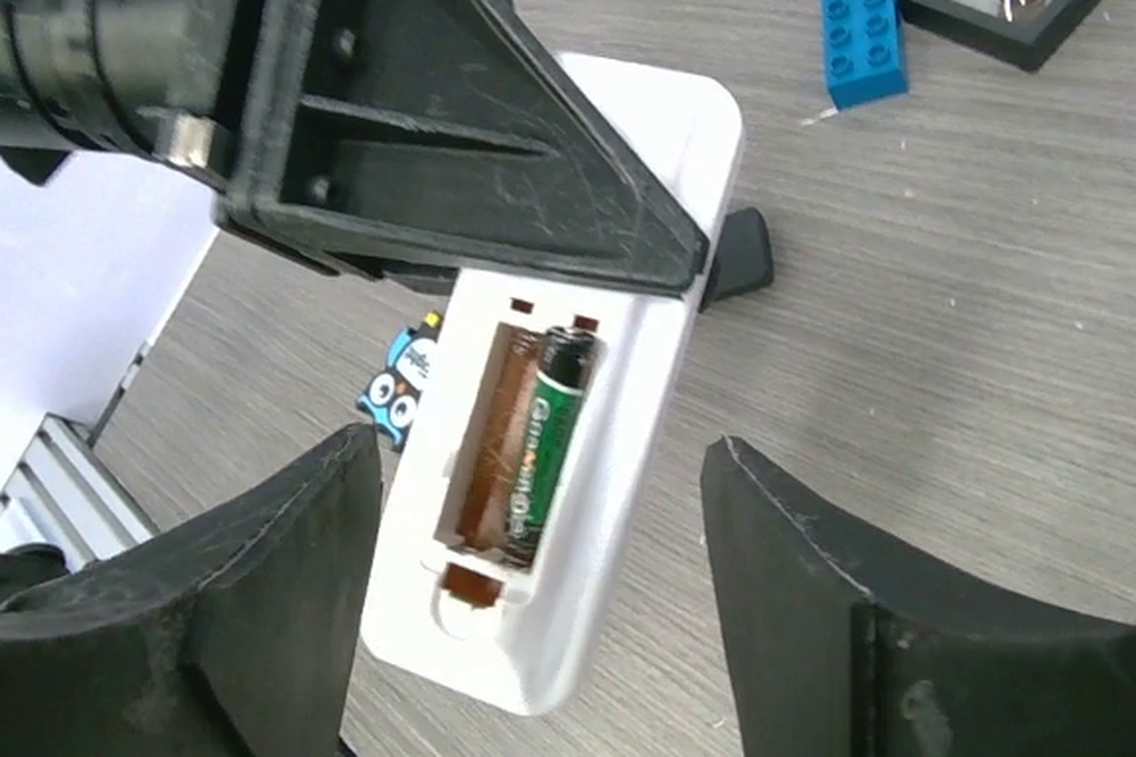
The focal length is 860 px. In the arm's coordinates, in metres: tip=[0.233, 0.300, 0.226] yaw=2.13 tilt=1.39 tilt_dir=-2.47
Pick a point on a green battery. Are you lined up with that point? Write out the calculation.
Green battery: pixel (567, 345)
Where the gripper would land if lowered vertically: (594, 483)
Error right in the image ≈ 0.001 m
Error up in the image ≈ 0.025 m
Image right, in the arm's axes = (cos(yaw), sin(yaw)) = (cos(2.13), sin(2.13)) = (-0.531, 0.848)
Image up, in the arm's axes = (-sin(yaw), cos(yaw)) = (-0.848, -0.531)
Move = error right · image right + error up · image up = 0.001 · (-0.531, 0.848) + 0.025 · (-0.848, -0.531) = (-0.022, -0.012) m
Goal = tip + move = (0.233, 0.300) + (-0.022, -0.012) = (0.211, 0.288) m
Length of the move = √((-0.022)² + (-0.012)²) = 0.025 m
Lined up (within 0.02 m)? 0.025 ≥ 0.02, so no
